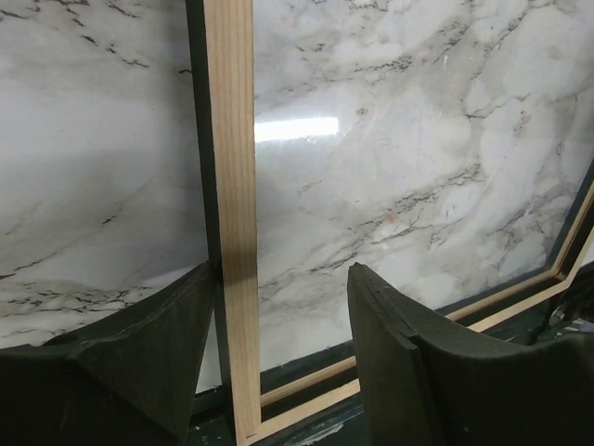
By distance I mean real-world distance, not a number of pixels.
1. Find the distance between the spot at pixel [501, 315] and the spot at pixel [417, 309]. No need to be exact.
Around 26 centimeters, point to point.
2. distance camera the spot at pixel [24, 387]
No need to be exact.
I'd estimate 5 centimeters.
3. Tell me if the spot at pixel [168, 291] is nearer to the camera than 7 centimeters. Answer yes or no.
No
